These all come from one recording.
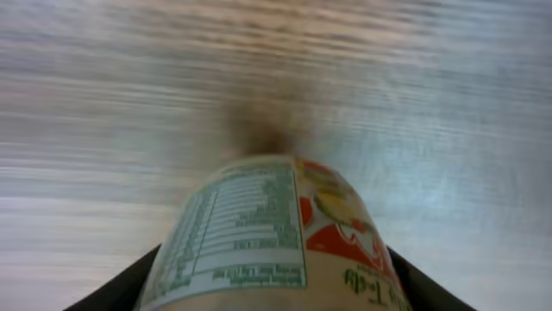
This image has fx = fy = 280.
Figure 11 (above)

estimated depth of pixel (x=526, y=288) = 191 millimetres
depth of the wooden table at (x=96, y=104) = 99 millimetres
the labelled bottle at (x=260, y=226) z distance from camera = 65 millimetres
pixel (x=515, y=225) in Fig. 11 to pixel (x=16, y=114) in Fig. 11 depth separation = 49 millimetres
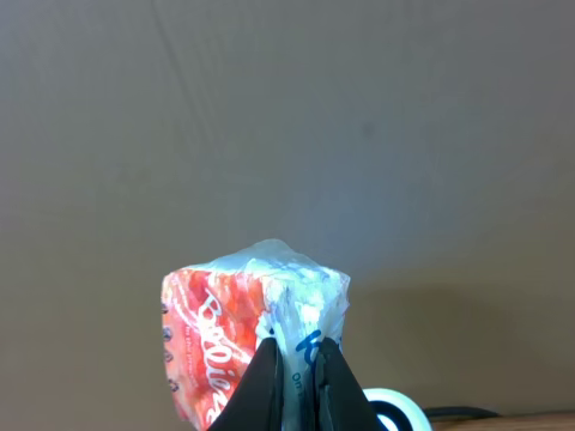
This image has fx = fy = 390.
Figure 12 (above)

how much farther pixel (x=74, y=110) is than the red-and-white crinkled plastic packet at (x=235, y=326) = 112 millimetres
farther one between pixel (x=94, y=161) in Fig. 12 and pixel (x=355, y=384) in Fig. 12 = pixel (x=94, y=161) in Fig. 12
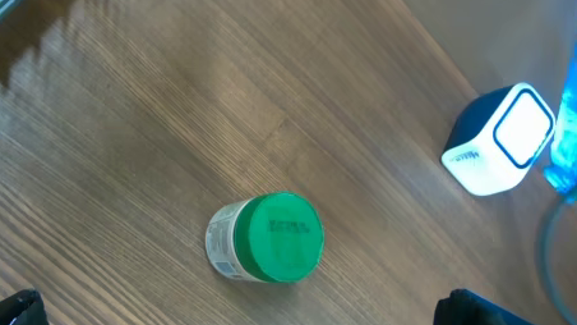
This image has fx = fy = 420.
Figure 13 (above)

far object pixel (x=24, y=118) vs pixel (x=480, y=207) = pixel (x=480, y=207)
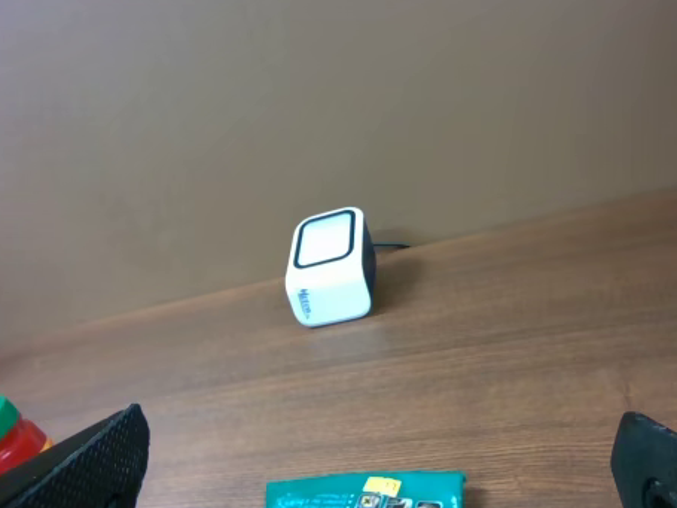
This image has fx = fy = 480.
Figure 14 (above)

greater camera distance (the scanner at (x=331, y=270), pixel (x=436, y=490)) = the scanner at (x=331, y=270)
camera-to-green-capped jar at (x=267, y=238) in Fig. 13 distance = 294 millimetres
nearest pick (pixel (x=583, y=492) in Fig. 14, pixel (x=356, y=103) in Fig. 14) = pixel (x=583, y=492) in Fig. 14
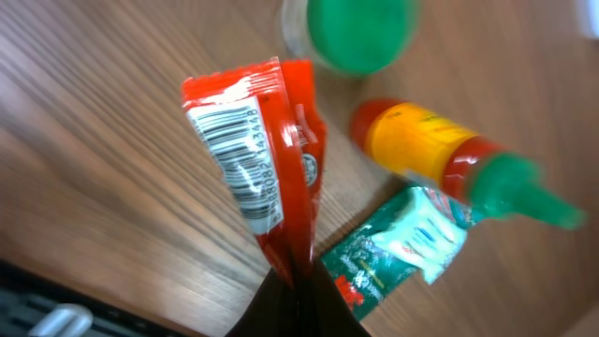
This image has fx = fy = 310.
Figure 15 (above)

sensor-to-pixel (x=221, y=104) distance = 68 millimetres
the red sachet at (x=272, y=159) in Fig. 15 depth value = 72 millimetres
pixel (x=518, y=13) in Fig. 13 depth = 539 millimetres
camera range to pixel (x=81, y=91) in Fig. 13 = 322 millimetres
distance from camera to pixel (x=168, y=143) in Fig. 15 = 249 millimetres
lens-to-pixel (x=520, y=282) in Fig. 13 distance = 596 millimetres
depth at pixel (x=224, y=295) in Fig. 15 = 328 millimetres
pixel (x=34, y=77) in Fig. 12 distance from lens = 209 millimetres
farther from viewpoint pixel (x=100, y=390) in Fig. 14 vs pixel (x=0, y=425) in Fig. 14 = pixel (x=100, y=390) in Fig. 14
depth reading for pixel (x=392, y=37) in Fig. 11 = 89 millimetres
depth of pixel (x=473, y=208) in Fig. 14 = 594 millimetres
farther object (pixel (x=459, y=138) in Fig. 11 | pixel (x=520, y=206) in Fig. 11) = pixel (x=520, y=206) in Fig. 11
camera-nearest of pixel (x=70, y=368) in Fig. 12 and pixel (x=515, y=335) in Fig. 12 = pixel (x=515, y=335) in Fig. 12
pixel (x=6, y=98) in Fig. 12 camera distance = 217 millimetres
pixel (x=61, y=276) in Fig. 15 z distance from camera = 262 millimetres
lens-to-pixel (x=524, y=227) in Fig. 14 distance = 570 millimetres
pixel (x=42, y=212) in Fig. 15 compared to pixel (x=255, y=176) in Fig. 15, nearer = pixel (x=255, y=176) in Fig. 15
